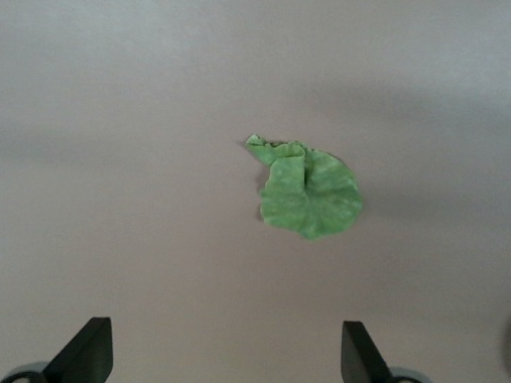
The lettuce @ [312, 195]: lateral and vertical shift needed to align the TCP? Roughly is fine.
Right: 78 mm / up: 36 mm

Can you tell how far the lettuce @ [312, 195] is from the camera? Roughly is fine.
436 mm

